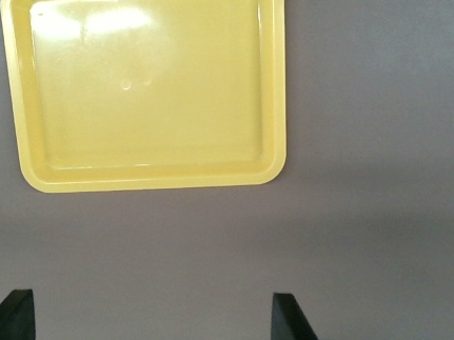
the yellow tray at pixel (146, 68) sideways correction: left: 1.3 inches
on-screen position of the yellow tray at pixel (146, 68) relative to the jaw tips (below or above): above
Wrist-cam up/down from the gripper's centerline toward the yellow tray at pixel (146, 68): up
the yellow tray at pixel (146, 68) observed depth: 20.3 inches
